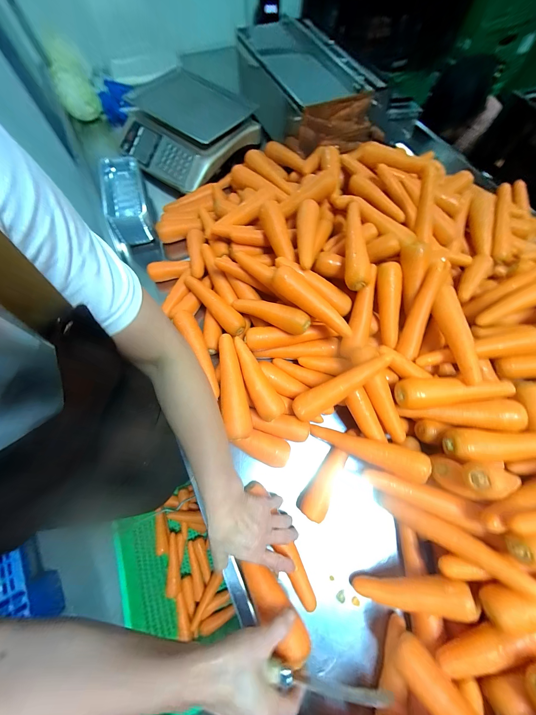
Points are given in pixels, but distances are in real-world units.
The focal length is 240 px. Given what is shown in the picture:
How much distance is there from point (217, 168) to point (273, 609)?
94.7 cm

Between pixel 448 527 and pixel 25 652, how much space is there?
50.1 centimetres

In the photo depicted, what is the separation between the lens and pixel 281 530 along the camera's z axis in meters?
0.361

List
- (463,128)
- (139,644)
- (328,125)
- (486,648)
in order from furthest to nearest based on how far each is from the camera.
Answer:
1. (463,128)
2. (328,125)
3. (486,648)
4. (139,644)

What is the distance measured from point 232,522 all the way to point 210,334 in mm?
331

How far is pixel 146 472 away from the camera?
692 mm

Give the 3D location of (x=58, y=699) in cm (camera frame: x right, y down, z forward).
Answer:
(-18.5, 30.2, 20.8)

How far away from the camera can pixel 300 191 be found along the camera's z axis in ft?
1.825

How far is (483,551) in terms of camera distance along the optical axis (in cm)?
31.3

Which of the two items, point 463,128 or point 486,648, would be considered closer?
point 486,648

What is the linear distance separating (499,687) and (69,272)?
0.646 meters

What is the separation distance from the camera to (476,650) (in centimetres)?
29.9

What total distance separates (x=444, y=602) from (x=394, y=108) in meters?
1.122

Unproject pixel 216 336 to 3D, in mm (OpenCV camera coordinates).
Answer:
(-108, -44, 491)

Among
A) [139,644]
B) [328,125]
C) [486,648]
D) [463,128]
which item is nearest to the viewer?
[139,644]

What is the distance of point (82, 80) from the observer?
0.742 m

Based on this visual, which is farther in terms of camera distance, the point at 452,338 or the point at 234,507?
the point at 452,338

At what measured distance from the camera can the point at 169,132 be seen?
25.45 inches

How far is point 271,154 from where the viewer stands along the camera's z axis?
0.707 m

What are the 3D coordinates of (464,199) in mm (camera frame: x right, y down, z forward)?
(464, -374, 555)

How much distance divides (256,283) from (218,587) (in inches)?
46.79

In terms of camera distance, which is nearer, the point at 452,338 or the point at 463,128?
the point at 452,338

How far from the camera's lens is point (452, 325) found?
40.1 centimetres
